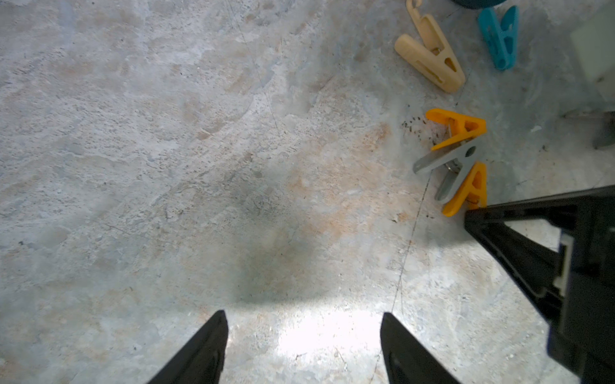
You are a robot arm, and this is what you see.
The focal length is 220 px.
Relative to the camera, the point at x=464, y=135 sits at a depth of fifteen centimetres.
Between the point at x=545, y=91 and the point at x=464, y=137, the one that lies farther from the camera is the point at x=545, y=91.
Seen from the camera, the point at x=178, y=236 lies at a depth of fourteen centimetres.
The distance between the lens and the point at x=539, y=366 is sixteen centimetres.
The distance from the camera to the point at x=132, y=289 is fourteen centimetres.
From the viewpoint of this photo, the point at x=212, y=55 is sixteen centimetres away.
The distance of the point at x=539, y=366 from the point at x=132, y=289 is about thirty centimetres.
